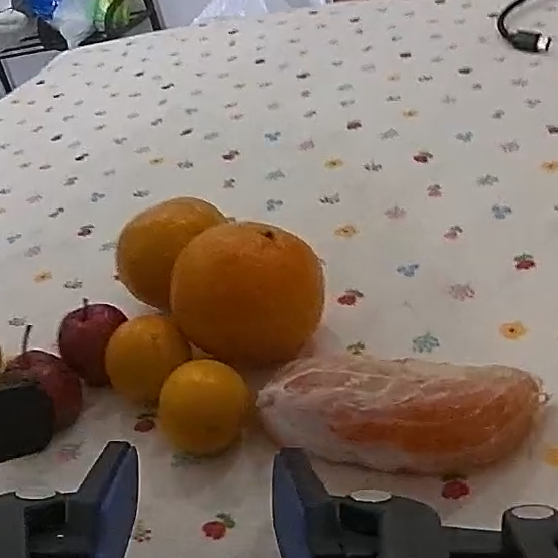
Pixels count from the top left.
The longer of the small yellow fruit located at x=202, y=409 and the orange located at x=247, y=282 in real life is the orange.
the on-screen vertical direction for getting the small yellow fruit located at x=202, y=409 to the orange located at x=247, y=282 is up
